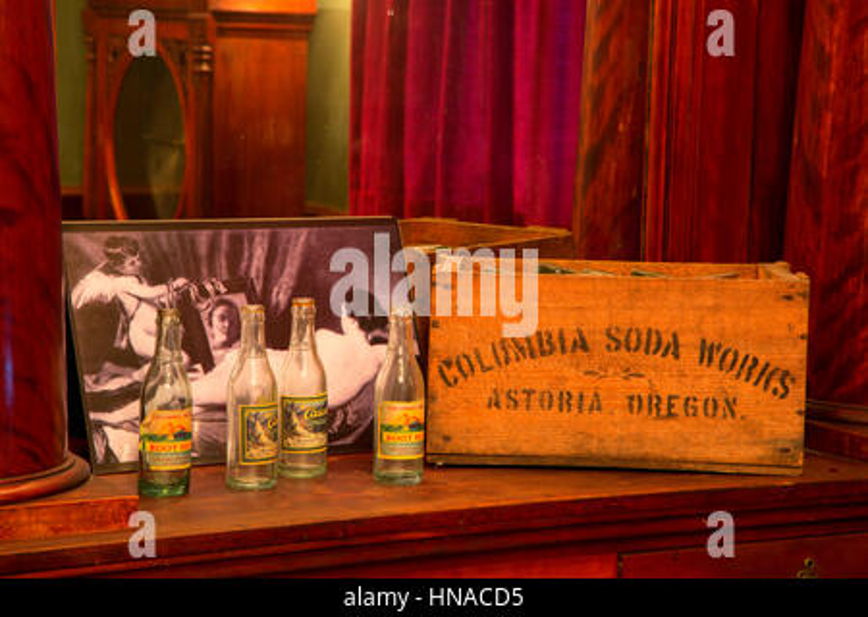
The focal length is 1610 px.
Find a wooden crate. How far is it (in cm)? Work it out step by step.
Pixel: (627, 369)
Edges: (431, 384), (805, 357)
Size in the image = √((805 − 431)² + (384 − 357)²) = 375 px
Real size ≈ 45.1 cm
Depth = focal length × real size / size in the image = 1610 × 45.1 / 375 = 193.6 cm
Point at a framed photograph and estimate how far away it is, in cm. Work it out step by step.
Pixel: (215, 322)
Edges: (72, 334), (404, 276)
Size in the image = √((404 − 72)² + (334 − 276)²) = 337 px
Real size ≈ 41.1 cm
Depth = focal length × real size / size in the image = 1610 × 41.1 / 337 = 196.4 cm
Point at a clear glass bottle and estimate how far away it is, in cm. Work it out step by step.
Pixel: (166, 415)
Edges: (162, 496), (168, 309)
Size in the image = √((168 − 162)² + (496 − 309)²) = 187 px
Real size ≈ 21.0 cm
Depth = focal length × real size / size in the image = 1610 × 21.0 / 187 = 180.8 cm
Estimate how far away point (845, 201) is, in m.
2.061
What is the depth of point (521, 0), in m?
2.573
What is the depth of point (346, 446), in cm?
200.2
